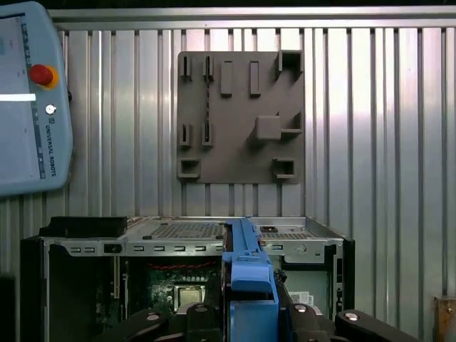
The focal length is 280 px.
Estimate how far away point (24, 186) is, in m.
0.437
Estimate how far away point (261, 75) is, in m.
0.457
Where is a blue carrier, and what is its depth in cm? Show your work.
Pixel: (246, 271)
Endpoints: (222, 281), (274, 279)
Span in the image = sqrt((274 - 222)**2 + (281 - 279)**2) = 52 px
True span ~ 2.6 cm
Distance from the camera = focal length * true span / span in the image = 280 * 2.6 / 52 = 14.0 cm
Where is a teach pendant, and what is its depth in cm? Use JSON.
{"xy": [28, 100], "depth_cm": 43.3}
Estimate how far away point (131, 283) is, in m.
0.394
